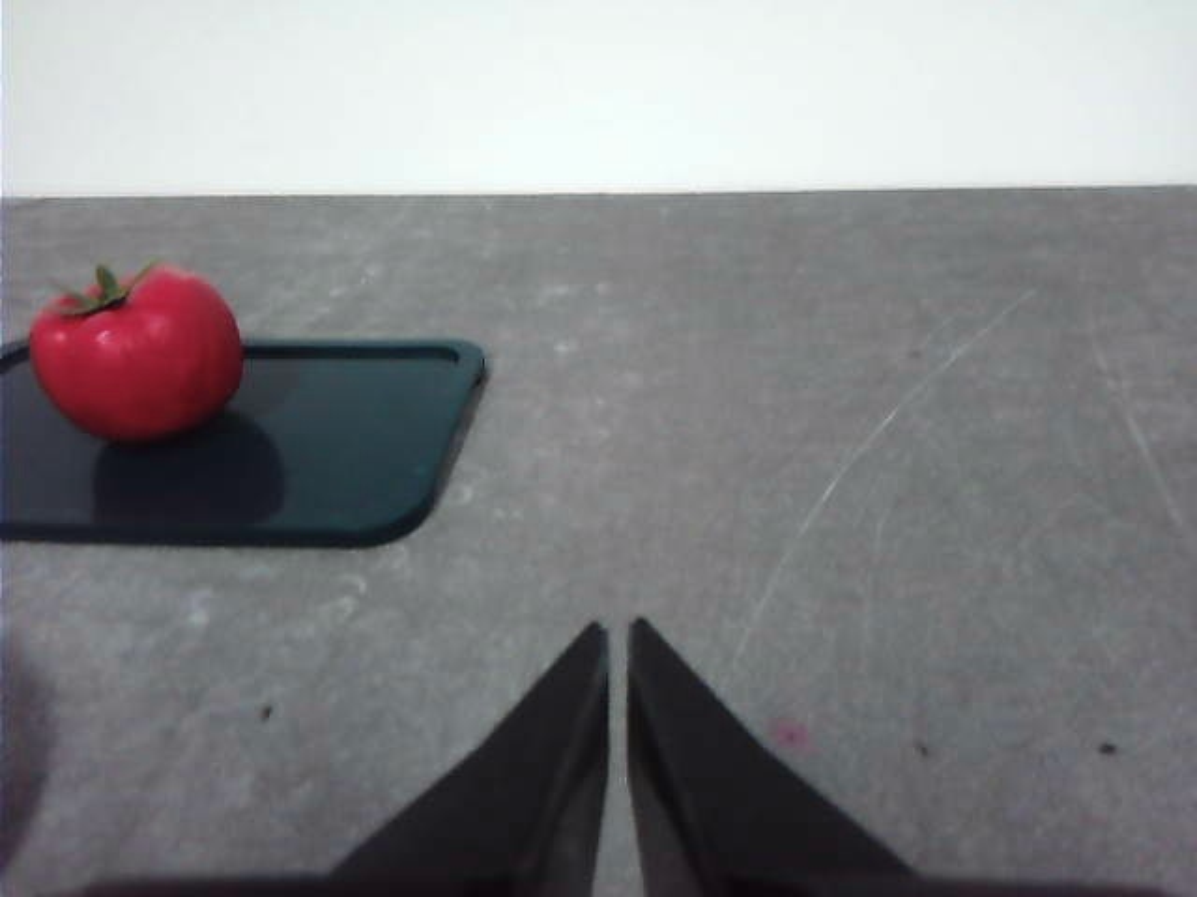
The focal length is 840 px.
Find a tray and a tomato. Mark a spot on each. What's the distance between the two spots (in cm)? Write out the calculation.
Tray: at (354, 449), depth ~ 37.3 cm
Tomato: at (135, 352), depth ~ 34.5 cm
Offset across the image ~ 8.9 cm
Depth offset = 37.3 - 34.5 = 2.8 cm
Total distance = sqrt(offset across the image**2 + depth offset**2) = sqrt(8.9**2 + 2.8**2) = 9.3 cm
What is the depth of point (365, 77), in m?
0.65
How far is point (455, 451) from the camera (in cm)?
37.7
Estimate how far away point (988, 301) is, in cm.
49.6
